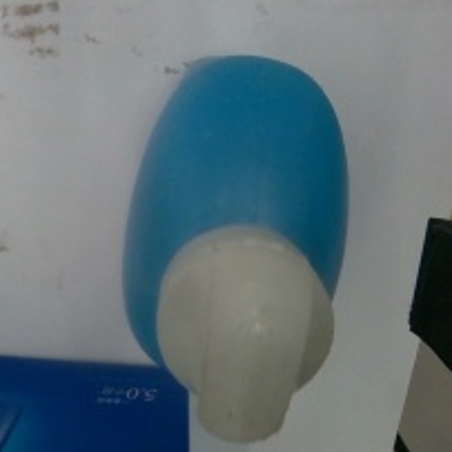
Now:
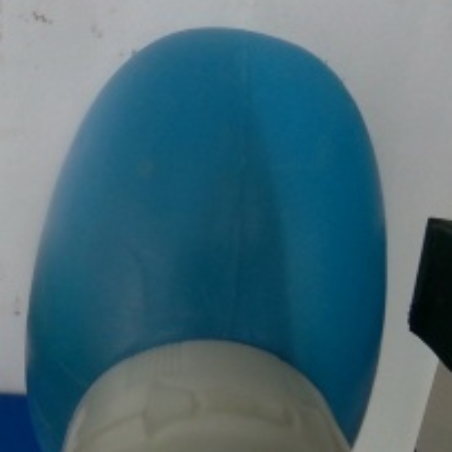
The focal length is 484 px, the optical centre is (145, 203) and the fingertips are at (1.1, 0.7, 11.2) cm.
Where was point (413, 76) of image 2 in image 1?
[395, 92]
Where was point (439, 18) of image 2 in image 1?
[416, 44]
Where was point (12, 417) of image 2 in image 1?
[59, 377]
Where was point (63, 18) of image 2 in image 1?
[109, 40]
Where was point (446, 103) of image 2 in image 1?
[423, 113]
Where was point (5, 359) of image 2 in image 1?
[52, 328]
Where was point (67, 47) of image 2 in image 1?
[112, 64]
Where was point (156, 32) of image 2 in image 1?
[186, 53]
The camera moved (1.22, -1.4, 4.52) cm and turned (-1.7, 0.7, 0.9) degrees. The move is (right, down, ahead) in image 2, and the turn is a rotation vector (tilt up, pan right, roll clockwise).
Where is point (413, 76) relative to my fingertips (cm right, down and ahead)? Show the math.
In image 1: (395, 92)
Lens distortion: small, but there's too little parallax to triangulate reliably
Estimated depth ≈ 21.1 cm
Right of the camera = (x − centre x) × depth ÷ focal length = (413 − 145) × 21.1 ÷ 484 = 11.7 cm
Down from the camera = (y − centre y) × depth ÷ focal length = (76 − 203) × 21.1 ÷ 484 = -5.5 cm
From the fingertips = (right, down, depth) − fingertips = (11.7, -5.5, 21.1) − (1.1, 0.7, 11.2) = (10.6, -6.2, 9.9) cm
Would closing now pinch that exact spot? no
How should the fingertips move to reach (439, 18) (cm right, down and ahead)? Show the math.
In image 1: (416, 44)
Lens distortion: small
Without the rotation = (416, 44) rotated by (1.7, -0.7, -0.9) degrees = (408, 25)
Disparity in x = 408 − 439 = -31 px
Pixels from centre = 408 − 145 = 263 px
Depth = (focal length × move right − pixels from centre × move ahead) ÷ disparity = (484 × 1.22 − 263 × 4.52) ÷ (-31) = (590.48 − 1188.76) ÷ (-31) = -598.28 ÷ (-31) = 19.3 cm
Right of the camera ≈ 11.9 cm
Down from the camera ≈ -7.5 cm
From the fingertips = (right, down, depth) − fingertips = (11.9, -7.5, 19.3) − (1.1, 0.7, 11.2) = (10.8, -8.2, 8.1) cm
Would closing now pinch that exact spot? no
